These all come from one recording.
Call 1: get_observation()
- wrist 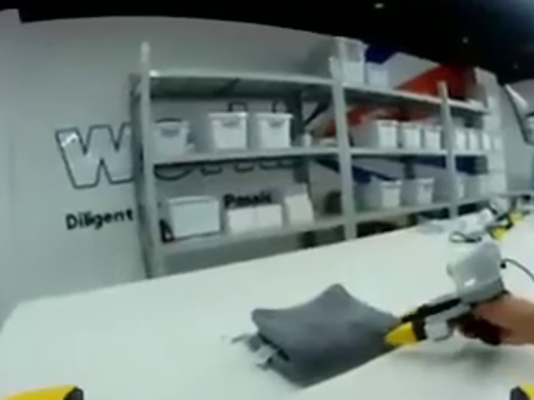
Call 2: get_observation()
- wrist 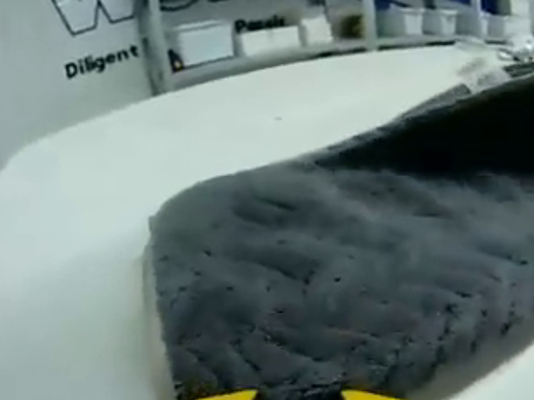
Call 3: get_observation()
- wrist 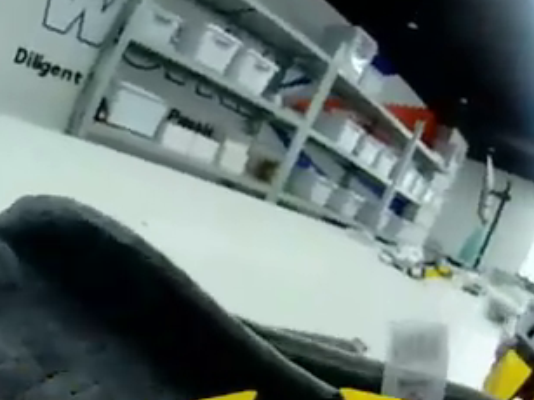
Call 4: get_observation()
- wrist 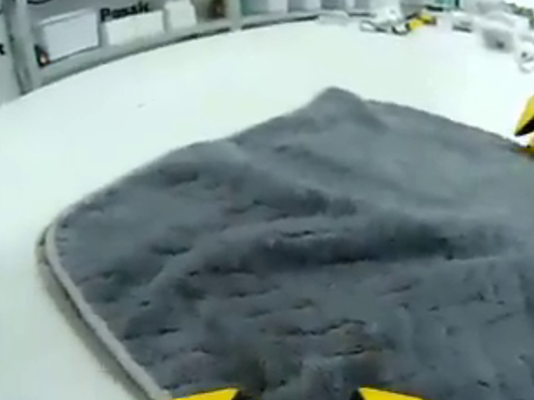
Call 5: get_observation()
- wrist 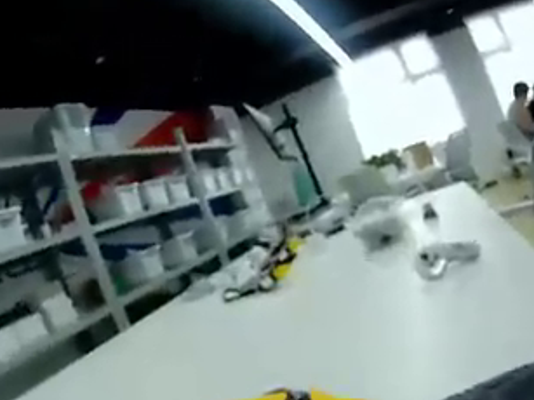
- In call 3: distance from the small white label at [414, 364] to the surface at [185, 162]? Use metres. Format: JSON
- {"value_m": 2.52}
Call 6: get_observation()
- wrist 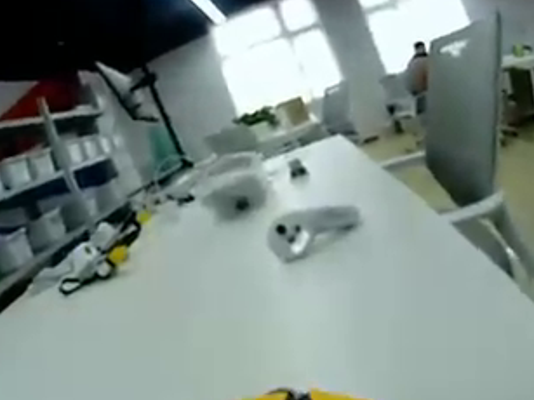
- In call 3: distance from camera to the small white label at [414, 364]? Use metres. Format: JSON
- {"value_m": 0.14}
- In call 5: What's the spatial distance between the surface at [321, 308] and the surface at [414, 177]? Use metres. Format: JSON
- {"value_m": 2.79}
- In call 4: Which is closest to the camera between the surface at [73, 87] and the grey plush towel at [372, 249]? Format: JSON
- {"value": "grey plush towel at [372, 249]"}
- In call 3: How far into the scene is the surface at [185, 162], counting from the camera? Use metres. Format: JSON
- {"value_m": 2.55}
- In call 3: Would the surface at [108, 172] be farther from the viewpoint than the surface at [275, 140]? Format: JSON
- {"value": false}
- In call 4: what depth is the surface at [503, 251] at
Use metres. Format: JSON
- {"value_m": 0.17}
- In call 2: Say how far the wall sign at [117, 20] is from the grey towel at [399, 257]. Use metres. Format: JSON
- {"value_m": 2.66}
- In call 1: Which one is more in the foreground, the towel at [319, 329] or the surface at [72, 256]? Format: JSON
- {"value": "towel at [319, 329]"}
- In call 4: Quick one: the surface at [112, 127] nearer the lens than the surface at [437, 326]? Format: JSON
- {"value": false}
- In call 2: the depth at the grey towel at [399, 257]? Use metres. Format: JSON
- {"value_m": 0.17}
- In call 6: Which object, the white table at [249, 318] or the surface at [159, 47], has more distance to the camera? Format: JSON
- {"value": "surface at [159, 47]"}
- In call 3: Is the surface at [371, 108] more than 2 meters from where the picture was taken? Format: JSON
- {"value": true}
